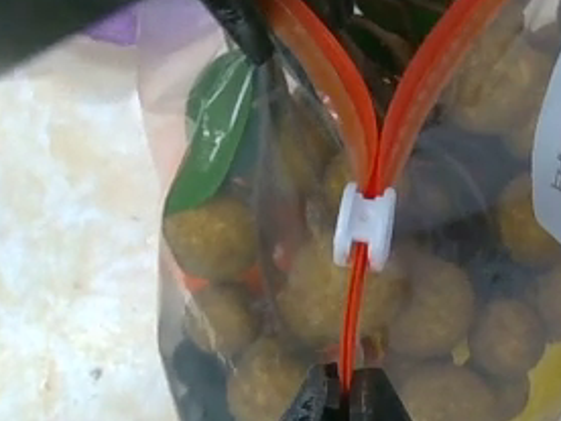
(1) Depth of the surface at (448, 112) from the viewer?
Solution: 17.8cm, roughly.
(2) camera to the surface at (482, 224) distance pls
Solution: Roughly 18.4cm.
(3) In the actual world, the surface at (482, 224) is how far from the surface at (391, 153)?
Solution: Looks like 4.6cm.
